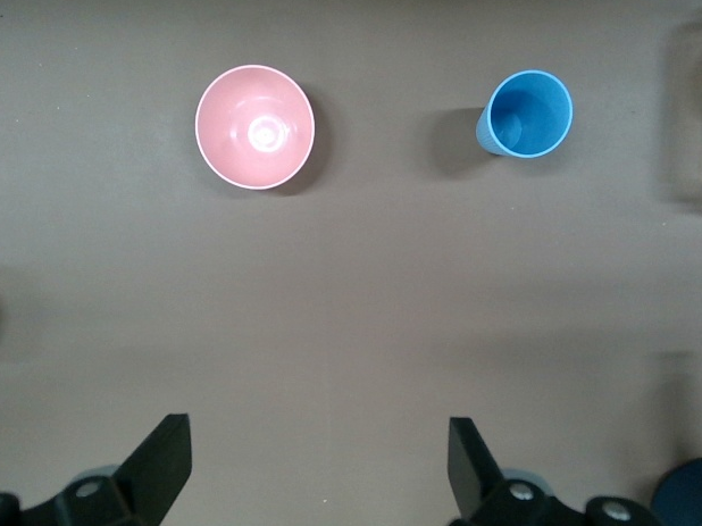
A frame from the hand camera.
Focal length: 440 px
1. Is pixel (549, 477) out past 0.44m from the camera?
Yes.
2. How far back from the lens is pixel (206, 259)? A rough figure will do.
0.57m.
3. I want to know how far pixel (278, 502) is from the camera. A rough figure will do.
0.62m.
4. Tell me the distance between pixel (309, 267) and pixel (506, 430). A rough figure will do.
0.34m.
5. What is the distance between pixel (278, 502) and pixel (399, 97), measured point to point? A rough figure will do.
0.57m.
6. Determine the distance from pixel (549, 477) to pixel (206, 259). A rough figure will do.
0.55m.
